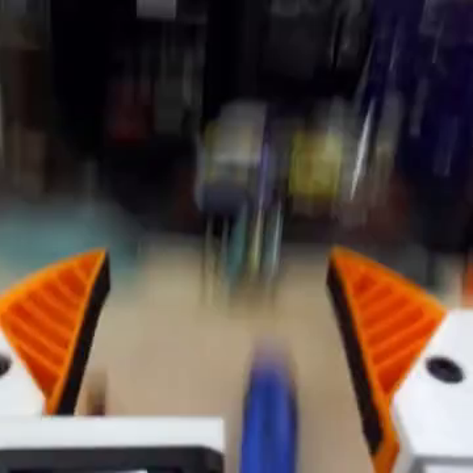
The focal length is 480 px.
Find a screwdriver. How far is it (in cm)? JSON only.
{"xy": [268, 407], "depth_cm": 46.9}
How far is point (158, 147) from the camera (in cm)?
232.2
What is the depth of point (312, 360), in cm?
59.1
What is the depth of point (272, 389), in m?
0.49
